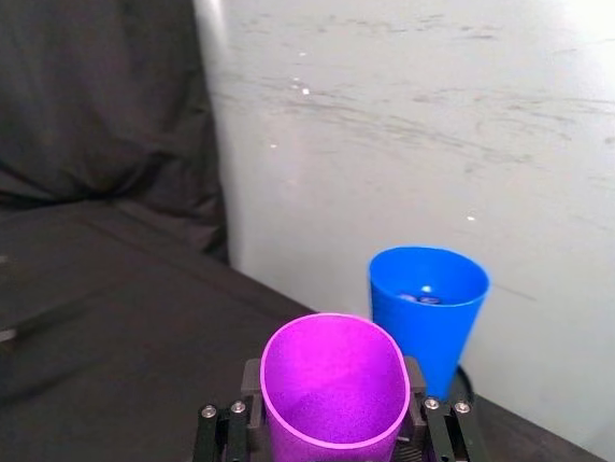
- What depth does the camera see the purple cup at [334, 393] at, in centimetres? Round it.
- 17 cm.
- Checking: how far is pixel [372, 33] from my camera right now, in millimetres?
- 611 mm.
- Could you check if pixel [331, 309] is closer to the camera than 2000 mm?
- Yes.
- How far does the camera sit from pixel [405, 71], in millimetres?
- 596 mm.
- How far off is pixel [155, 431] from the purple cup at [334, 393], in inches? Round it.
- 9 in.
